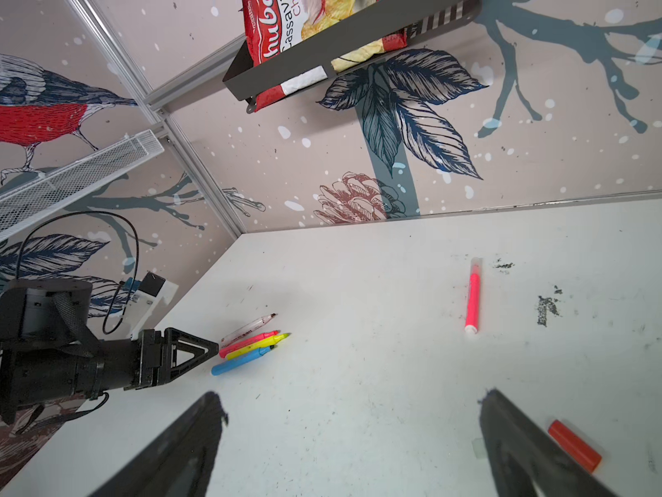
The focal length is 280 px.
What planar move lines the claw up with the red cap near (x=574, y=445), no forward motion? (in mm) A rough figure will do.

204 millimetres right / 180 millimetres down

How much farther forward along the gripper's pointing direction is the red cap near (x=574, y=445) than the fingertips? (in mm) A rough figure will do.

86 millimetres

